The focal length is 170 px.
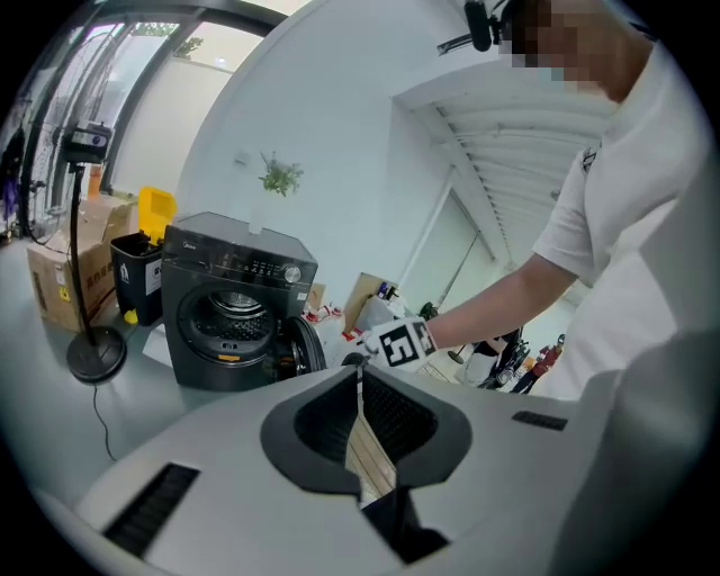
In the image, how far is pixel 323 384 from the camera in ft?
0.271

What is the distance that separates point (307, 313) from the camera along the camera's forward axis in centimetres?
96.1

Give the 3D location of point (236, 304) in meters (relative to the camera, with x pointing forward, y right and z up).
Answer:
(0.886, -0.733, -0.105)

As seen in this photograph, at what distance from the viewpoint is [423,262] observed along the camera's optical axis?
219.8 cm

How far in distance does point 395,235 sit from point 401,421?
1.755 m

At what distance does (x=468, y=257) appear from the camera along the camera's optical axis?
2865 mm

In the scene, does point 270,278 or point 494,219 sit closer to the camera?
point 270,278

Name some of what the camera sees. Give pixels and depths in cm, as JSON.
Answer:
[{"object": "drum", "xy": [231, 316], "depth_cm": 82.0}]

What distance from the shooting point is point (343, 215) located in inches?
52.61

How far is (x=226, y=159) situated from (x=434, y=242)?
2338 mm

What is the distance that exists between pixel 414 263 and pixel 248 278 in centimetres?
189.8

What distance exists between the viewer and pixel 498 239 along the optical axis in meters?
2.847

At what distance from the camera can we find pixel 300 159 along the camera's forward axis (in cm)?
99.8

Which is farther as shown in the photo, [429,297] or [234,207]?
[429,297]

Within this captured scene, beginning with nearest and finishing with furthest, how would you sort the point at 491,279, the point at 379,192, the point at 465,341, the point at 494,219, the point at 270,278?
the point at 465,341
the point at 270,278
the point at 379,192
the point at 494,219
the point at 491,279

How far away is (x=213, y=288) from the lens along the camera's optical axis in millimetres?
505

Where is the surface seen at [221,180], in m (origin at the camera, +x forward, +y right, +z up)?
(0.827, -0.913, 0.703)

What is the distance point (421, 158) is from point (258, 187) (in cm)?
150.7
